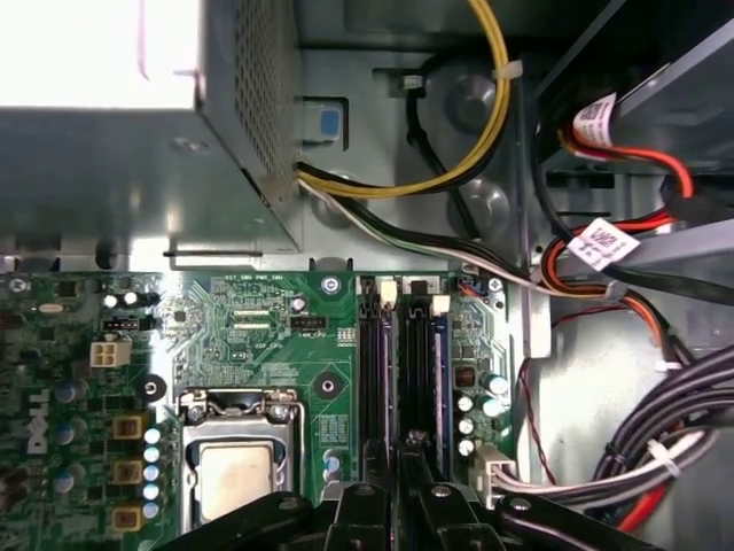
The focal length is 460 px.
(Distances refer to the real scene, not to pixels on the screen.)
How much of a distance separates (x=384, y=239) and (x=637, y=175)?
0.127m

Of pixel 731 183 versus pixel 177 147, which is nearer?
pixel 177 147

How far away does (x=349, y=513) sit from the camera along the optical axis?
0.093 metres

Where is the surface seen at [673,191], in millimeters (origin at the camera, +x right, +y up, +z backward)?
(93, 27, -135)

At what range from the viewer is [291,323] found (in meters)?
0.194

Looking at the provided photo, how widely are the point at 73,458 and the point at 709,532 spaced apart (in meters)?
0.295

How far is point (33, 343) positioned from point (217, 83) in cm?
18.2

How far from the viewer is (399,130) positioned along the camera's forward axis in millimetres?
216

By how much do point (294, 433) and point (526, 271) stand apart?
0.394 feet

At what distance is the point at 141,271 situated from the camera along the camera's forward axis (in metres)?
0.195

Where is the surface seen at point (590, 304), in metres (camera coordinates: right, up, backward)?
(0.108, -0.011, -0.218)

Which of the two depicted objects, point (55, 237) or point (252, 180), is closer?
point (252, 180)

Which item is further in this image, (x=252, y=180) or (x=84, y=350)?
(x=84, y=350)

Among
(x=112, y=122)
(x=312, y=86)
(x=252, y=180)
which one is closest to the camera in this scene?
(x=112, y=122)

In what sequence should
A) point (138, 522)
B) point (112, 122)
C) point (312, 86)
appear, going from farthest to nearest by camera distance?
point (312, 86) → point (138, 522) → point (112, 122)

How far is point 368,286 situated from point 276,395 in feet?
0.198

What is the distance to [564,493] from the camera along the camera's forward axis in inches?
6.08

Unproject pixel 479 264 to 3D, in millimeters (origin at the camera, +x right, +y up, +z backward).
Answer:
(49, 7, -195)

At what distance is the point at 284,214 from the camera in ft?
0.481

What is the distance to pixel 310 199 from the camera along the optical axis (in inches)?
8.29

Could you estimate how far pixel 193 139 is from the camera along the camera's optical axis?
0.069 meters

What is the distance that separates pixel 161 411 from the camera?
0.626 feet

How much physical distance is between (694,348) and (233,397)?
0.583ft
